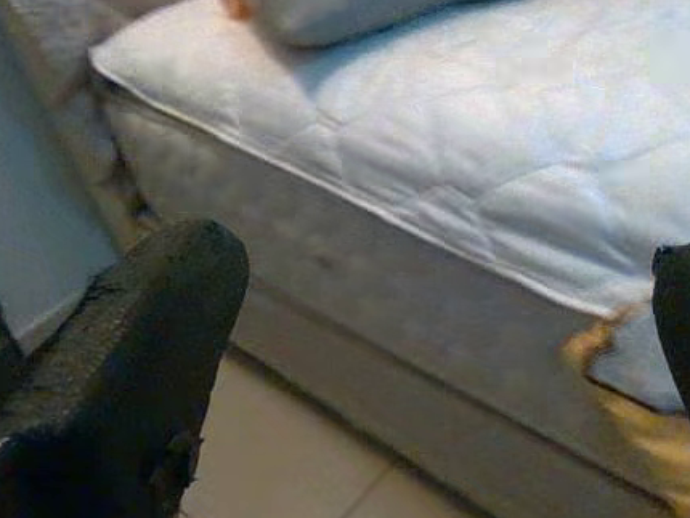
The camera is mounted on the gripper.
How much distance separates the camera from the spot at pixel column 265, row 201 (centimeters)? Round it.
That's 80 cm.
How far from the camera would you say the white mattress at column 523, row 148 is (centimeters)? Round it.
I'd say 54 cm.
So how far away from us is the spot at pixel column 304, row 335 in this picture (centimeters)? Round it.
Close to 95 cm.
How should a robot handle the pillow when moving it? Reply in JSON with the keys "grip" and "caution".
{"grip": "pinch a fold of fabric near an edge or corner", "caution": "lift gently and avoid snagging or tearing the cloth"}
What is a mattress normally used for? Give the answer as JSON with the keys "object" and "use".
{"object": "mattress", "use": "lying down and sleeping on"}
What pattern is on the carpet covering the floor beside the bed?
It's tiled, not carpeted.
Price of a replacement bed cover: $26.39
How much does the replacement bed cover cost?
The replacement bed cover costs $26.39.
